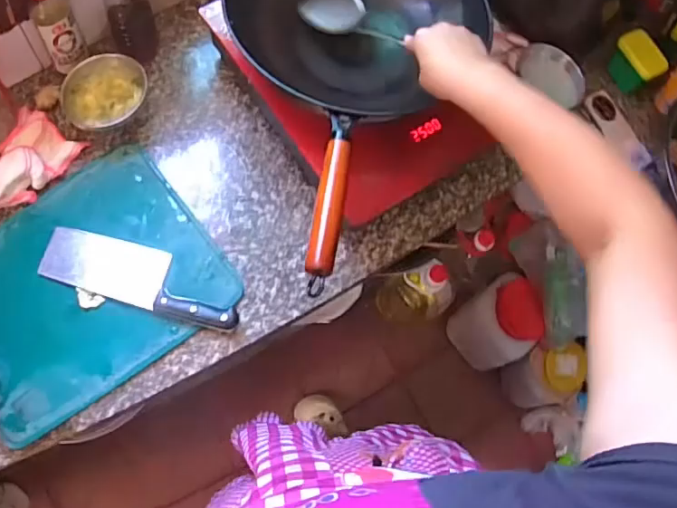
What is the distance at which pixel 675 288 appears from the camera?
291 millimetres

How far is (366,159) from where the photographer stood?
2.312 ft

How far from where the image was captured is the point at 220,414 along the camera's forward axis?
1.36 meters

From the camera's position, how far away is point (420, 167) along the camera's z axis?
0.76 meters

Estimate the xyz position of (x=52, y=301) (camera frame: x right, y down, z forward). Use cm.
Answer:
(-38.4, 7.0, 68.1)

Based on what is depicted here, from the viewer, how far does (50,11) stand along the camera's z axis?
64.8cm

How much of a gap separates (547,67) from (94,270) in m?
0.77

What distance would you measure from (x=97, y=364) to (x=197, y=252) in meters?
0.20

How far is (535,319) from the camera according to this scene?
127.1 centimetres

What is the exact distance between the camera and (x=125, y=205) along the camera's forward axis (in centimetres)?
73.4

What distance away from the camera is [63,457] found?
4.183 ft

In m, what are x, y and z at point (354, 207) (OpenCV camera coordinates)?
(0.020, -0.058, 0.707)

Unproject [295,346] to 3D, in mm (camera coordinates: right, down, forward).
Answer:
(-105, 235, 1404)

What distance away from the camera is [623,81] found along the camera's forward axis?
904 millimetres

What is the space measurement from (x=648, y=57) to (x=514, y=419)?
0.97 meters
